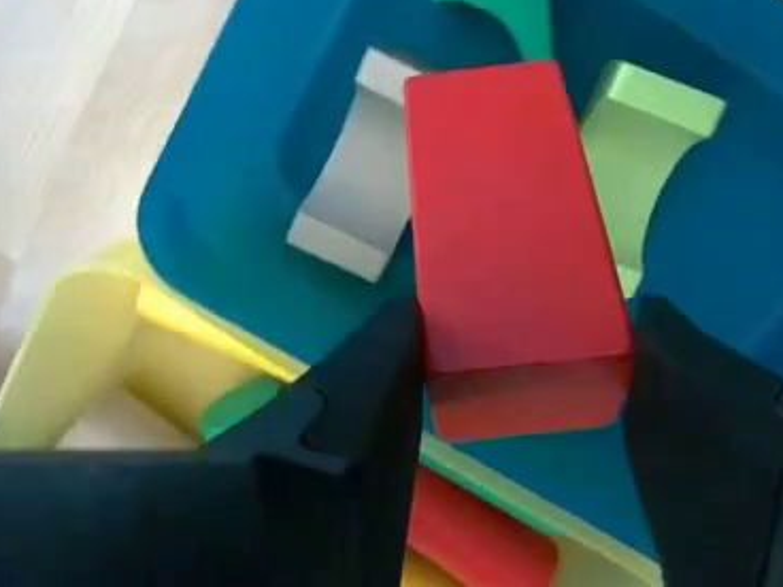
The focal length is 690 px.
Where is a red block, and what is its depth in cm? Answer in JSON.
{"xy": [518, 281], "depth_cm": 10.2}
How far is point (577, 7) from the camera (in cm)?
20.1
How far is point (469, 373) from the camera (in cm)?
9.5
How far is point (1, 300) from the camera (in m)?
0.249
